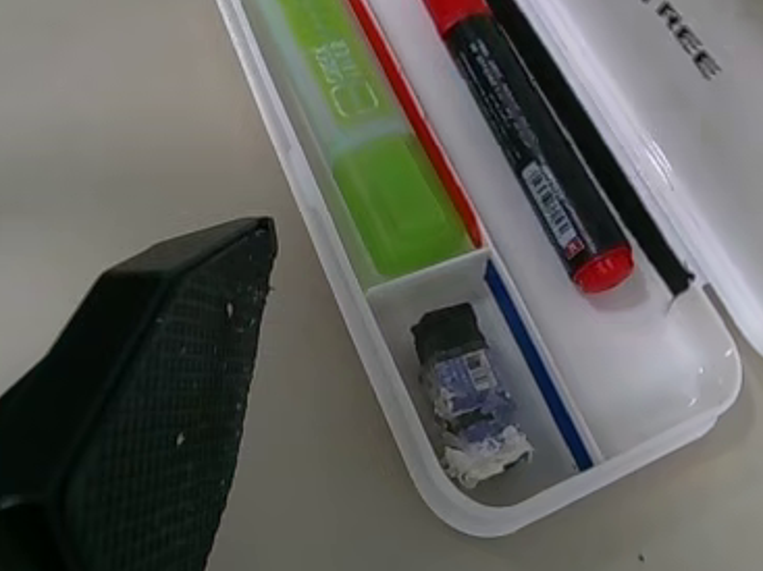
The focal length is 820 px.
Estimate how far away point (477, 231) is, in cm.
22.6
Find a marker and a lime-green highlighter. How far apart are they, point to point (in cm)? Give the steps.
Marker: pixel (581, 229), depth ≈ 22.9 cm
Lime-green highlighter: pixel (410, 229), depth ≈ 22.4 cm
Difference across the image ≈ 4.7 cm
Depth difference = 22.9 - 22.4 = 0.5 cm
Total distance = √(difference across the image² + depth difference²) = √(4.7² + 0.5²) = 4.7 cm
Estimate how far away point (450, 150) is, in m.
0.25
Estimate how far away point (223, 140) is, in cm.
23.6
